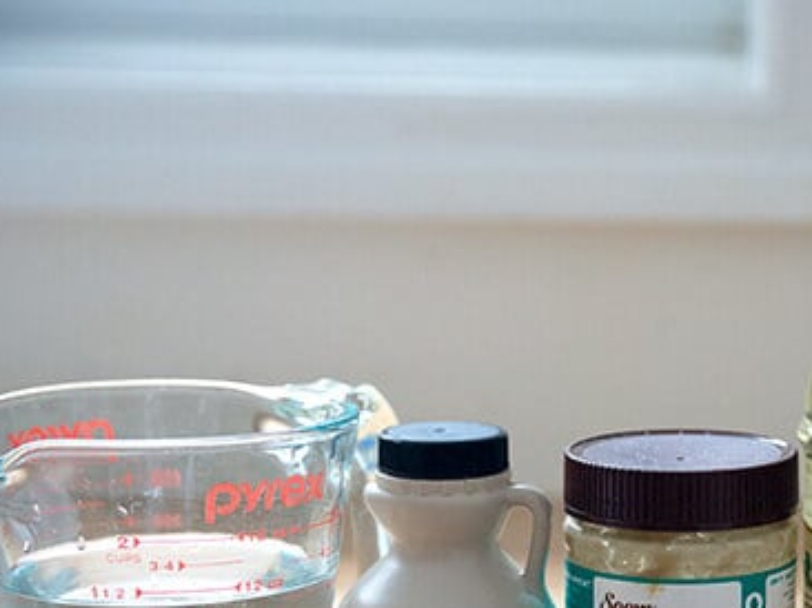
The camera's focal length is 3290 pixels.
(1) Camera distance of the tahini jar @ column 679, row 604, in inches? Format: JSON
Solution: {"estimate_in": 44.1}
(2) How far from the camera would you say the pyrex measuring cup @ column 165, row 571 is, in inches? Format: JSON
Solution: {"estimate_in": 44.7}
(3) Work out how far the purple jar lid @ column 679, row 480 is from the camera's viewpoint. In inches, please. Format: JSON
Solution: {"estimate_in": 43.9}
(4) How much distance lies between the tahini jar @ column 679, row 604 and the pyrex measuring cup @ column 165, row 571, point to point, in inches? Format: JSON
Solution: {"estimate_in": 7.0}
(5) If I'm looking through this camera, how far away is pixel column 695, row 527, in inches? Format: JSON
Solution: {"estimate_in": 44.0}
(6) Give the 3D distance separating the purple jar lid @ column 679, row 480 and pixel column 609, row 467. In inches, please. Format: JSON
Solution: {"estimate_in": 1.1}
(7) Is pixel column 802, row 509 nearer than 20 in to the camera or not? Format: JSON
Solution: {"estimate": false}
